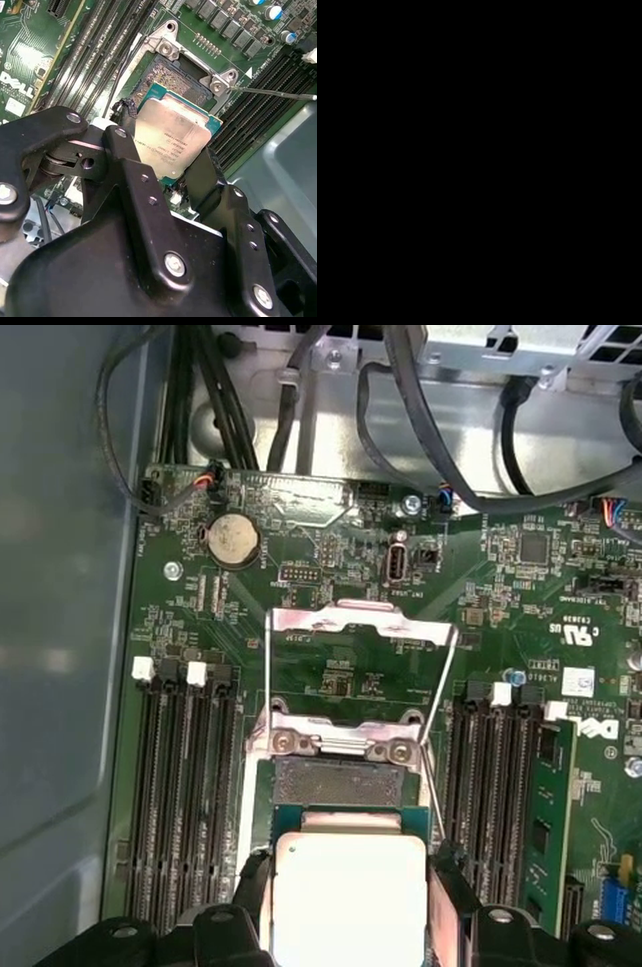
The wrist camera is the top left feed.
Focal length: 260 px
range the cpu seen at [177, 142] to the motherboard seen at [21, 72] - 5.1 inches
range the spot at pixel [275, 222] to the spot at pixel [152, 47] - 5.3 inches
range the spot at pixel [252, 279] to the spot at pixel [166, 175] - 3.7 inches
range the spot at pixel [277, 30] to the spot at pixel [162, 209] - 6.4 inches
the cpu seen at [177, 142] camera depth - 5.9 inches
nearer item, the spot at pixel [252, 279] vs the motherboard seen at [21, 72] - the spot at pixel [252, 279]
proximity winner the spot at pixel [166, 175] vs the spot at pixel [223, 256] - the spot at pixel [223, 256]
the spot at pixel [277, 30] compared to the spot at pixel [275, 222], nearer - the spot at pixel [275, 222]
